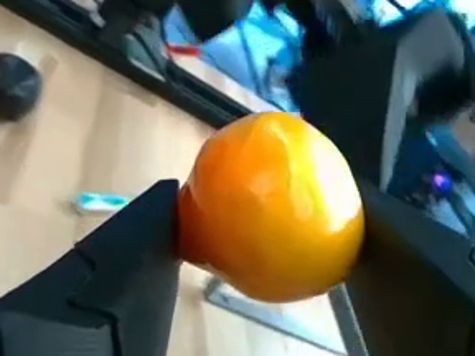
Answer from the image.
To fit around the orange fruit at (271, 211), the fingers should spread 29 mm.
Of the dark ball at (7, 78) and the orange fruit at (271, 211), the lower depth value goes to the orange fruit.
